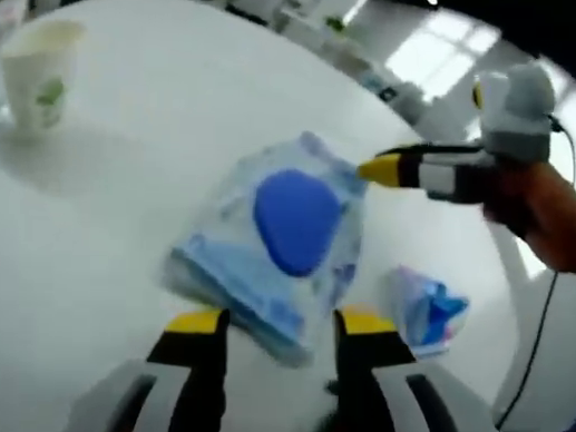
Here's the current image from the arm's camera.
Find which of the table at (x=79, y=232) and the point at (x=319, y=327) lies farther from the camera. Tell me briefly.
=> The point at (x=319, y=327), by depth.
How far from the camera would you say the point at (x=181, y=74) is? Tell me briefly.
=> Around 22.9 cm.
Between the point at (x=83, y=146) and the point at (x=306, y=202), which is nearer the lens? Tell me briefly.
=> The point at (x=83, y=146), I think.
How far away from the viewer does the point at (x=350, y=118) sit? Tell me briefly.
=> The camera is 44.8 cm from the point at (x=350, y=118).
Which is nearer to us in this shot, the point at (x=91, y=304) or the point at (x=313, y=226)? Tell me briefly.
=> Closer: the point at (x=91, y=304)
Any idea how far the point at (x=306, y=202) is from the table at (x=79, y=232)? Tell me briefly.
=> Just about 17.0 cm.
